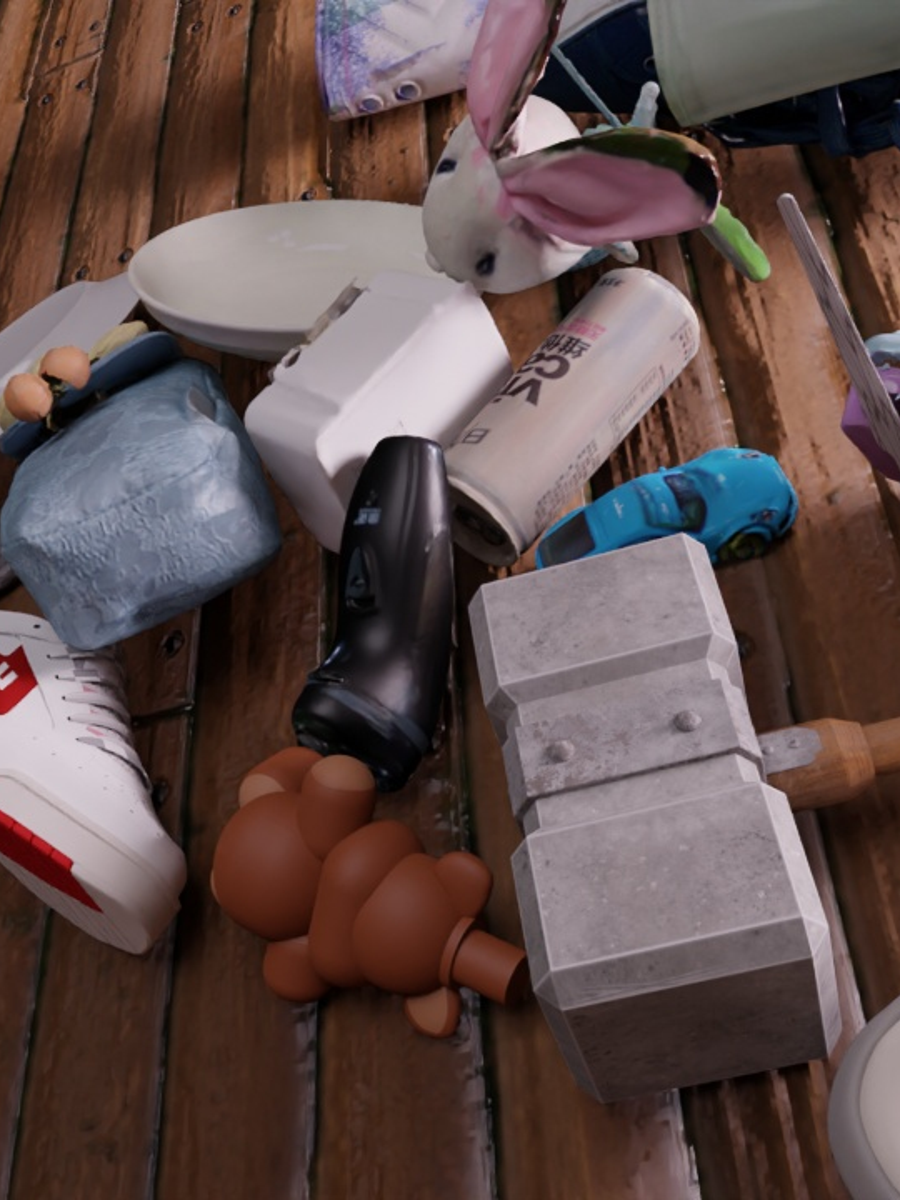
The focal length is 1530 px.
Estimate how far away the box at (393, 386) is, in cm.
67.1
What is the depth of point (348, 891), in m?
0.509
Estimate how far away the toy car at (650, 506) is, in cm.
60.8
